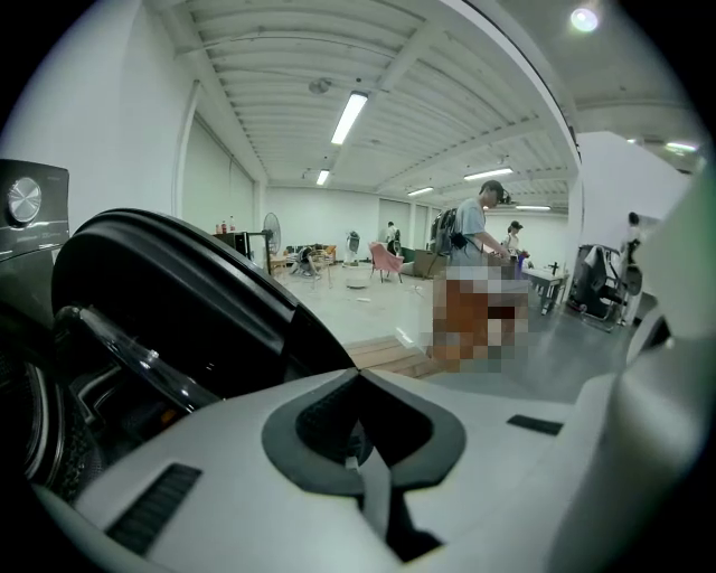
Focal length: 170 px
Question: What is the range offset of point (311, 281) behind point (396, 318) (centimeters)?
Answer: Close to 157 centimetres.

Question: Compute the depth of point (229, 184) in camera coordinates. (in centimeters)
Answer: Point (229, 184) sits about 246 centimetres away.

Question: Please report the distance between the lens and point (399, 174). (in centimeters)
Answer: Roughly 431 centimetres from the viewpoint.

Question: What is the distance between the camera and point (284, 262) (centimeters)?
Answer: The depth is 425 centimetres.

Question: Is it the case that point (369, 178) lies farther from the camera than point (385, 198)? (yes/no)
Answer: No

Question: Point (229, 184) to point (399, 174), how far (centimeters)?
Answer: Around 430 centimetres.

